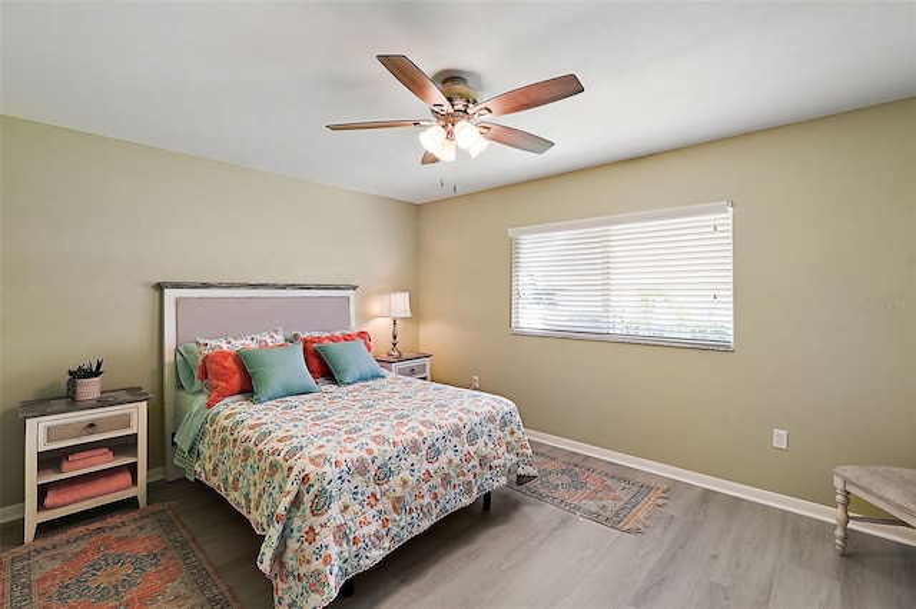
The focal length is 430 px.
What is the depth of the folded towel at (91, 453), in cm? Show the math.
Edges: (66, 458), (110, 449)
Real size ≈ 26.7 cm
Apparent size = sqrt((110 - 66)^2 + (458 - 449)^2) = 45 px
Distance = focal length * real size / apparent size = 430 * 26.7 / 45 = 255.1 cm
